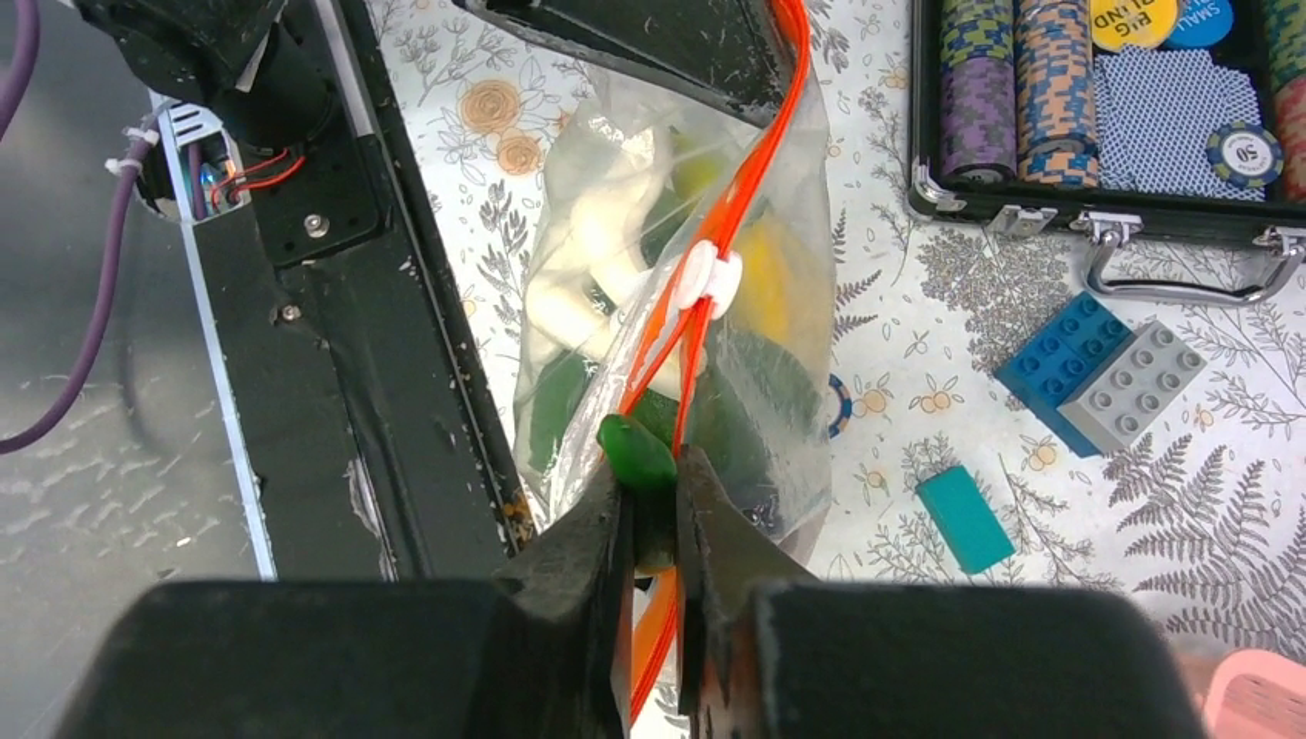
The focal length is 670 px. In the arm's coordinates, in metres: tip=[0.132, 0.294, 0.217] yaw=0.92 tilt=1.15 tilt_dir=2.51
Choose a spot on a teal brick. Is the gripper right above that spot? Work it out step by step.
Teal brick: at (963, 516)
Spot straight below the gripper: (655, 458)
Error right in the image ~ 0.145 m
Error up in the image ~ -0.001 m
Image right, in the arm's axes = (cos(yaw), sin(yaw)) = (cos(0.92), sin(0.92)) = (0.606, 0.796)
Image up, in the arm's axes = (-sin(yaw), cos(yaw)) = (-0.796, 0.606)
Move = error right * image right + error up * image up = 0.145 * (0.606, 0.796) + (-0.001) * (-0.796, 0.606) = (0.089, 0.115) m
New position = tip + move = (0.132, 0.294) + (0.089, 0.115) = (0.221, 0.409) m
Length of the move = sqrt(0.089**2 + 0.115**2) = 0.145 m
Lined up (within 0.02 m)? 0.145 >= 0.02, so no
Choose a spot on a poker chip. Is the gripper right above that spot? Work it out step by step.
Poker chip: at (1245, 153)
Spot straight below the gripper: (655, 458)
Error right in the image ~ 0.316 m
Error up in the image ~ 0.192 m
Image right, in the arm's axes = (cos(yaw), sin(yaw)) = (cos(0.92), sin(0.92)) = (0.606, 0.796)
Image up, in the arm's axes = (-sin(yaw), cos(yaw)) = (-0.796, 0.606)
Move = error right * image right + error up * image up = 0.316 * (0.606, 0.796) + 0.192 * (-0.796, 0.606) = (0.039, 0.368) m
New position = tip + move = (0.132, 0.294) + (0.039, 0.368) = (0.171, 0.662) m
Length of the move = sqrt(0.039**2 + 0.368**2) = 0.370 m
Lined up (within 0.02 m)? 0.370 >= 0.02, so no
